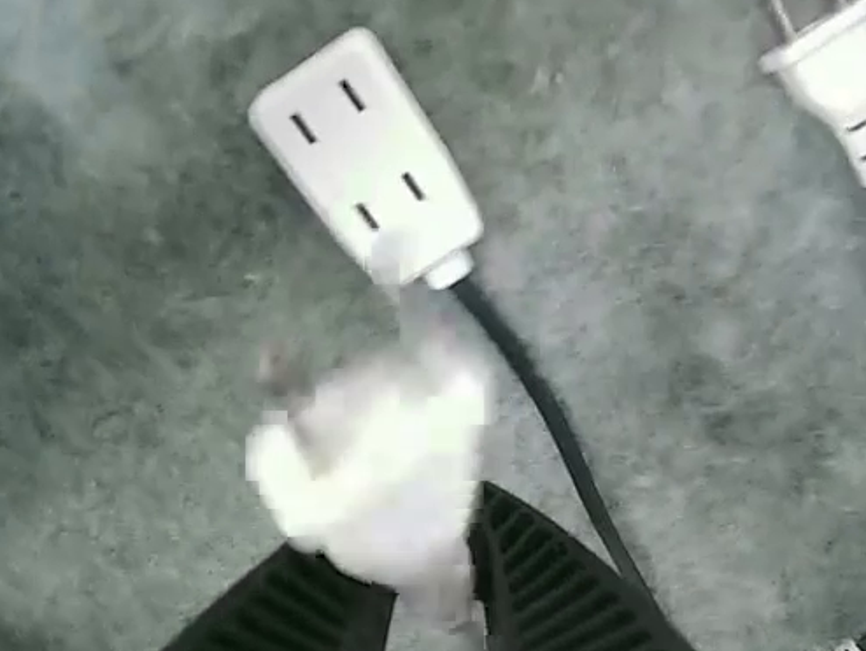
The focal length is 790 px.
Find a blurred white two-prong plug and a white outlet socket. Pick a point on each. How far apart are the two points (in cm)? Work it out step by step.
Blurred white two-prong plug: at (370, 450), depth ~ 10.5 cm
White outlet socket: at (367, 157), depth ~ 16.0 cm
Difference in the image plane ~ 5.5 cm
Depth difference = 16.0 - 10.5 = 5.5 cm
Total distance = sqrt(difference in the image plane**2 + depth difference**2) = sqrt(5.5**2 + 5.5**2) = 7.8 cm
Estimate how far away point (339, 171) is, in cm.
16.1
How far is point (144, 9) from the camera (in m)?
0.168
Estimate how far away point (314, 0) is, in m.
0.169
